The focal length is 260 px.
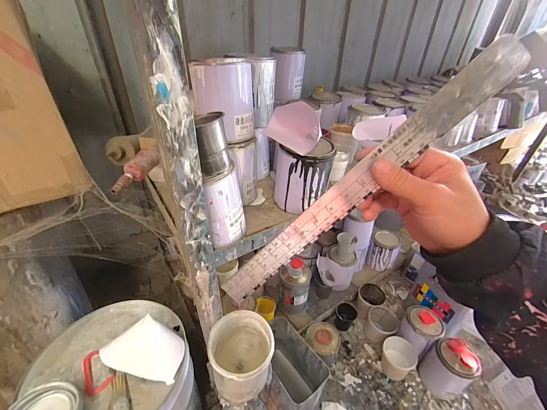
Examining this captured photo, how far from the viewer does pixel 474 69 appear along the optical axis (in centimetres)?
20.4

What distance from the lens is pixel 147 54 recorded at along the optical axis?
24.0 cm

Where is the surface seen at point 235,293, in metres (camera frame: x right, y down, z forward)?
(-0.046, 0.106, 0.313)

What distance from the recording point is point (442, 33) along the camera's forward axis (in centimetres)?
131.0

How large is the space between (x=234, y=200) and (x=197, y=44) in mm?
612

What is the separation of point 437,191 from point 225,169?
0.277 m

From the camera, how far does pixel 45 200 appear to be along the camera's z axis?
1.416ft

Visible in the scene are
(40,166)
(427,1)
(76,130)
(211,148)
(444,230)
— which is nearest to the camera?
(444,230)

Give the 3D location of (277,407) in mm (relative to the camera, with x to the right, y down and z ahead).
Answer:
(8, 454, 586)

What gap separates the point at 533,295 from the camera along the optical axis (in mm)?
207

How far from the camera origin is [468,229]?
0.207 m

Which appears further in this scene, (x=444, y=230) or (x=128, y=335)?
(x=128, y=335)

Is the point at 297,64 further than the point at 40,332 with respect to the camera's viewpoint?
Yes

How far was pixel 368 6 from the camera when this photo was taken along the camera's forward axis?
1.020 meters

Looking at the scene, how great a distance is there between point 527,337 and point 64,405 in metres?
0.599

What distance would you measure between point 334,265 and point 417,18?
125.3cm

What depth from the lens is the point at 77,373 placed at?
1.503 feet

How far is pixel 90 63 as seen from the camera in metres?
0.670

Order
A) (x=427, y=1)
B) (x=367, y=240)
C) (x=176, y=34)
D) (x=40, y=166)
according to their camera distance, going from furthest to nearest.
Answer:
(x=427, y=1) > (x=367, y=240) > (x=40, y=166) > (x=176, y=34)

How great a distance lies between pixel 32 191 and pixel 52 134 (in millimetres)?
96

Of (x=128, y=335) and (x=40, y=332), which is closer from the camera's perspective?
(x=128, y=335)

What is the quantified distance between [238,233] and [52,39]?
0.651 m

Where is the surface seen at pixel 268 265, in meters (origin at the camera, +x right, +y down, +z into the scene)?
(-0.006, 0.067, 0.293)
